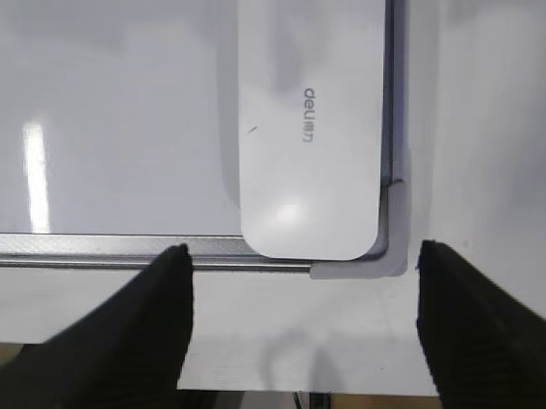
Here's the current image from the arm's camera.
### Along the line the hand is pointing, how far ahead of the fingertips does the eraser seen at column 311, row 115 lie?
~0.092 m

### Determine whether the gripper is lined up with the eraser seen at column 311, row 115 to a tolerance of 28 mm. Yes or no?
yes

